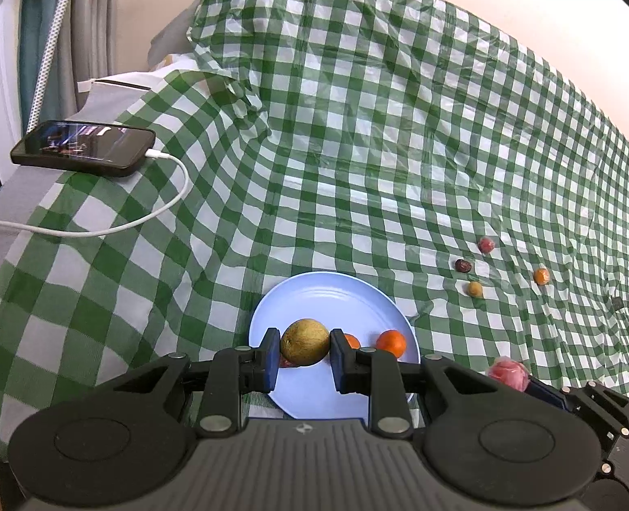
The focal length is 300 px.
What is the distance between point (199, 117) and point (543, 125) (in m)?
0.787

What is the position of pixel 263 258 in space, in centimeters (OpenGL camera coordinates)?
(-6.7, -0.4, -39.6)

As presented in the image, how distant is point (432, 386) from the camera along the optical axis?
0.080 m

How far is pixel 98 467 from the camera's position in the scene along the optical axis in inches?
1.36

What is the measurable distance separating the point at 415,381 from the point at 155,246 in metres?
0.248

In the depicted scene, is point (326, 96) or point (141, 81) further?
point (326, 96)

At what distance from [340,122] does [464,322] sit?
1.413 ft

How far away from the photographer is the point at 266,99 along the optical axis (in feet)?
1.772

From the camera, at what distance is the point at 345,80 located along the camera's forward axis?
531mm

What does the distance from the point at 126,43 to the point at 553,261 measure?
132.7 cm

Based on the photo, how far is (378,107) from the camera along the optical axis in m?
0.559

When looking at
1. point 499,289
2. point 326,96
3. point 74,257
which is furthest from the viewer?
point 326,96

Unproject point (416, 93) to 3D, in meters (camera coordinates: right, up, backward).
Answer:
(0.216, 0.341, -0.544)

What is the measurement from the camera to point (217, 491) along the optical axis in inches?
1.47

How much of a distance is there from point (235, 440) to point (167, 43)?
29.14 inches

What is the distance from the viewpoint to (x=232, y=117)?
1.466ft

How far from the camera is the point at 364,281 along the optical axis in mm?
413

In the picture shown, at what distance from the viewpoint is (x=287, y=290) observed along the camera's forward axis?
35.5 centimetres

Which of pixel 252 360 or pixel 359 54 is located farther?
pixel 359 54

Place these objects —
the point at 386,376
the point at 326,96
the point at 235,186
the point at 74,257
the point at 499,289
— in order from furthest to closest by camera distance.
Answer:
the point at 326,96 > the point at 499,289 > the point at 235,186 > the point at 74,257 > the point at 386,376

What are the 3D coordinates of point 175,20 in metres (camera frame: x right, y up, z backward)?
(-0.306, 0.534, -0.470)

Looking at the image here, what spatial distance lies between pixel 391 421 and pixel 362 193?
1.736ft

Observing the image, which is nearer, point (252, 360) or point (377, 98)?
point (252, 360)
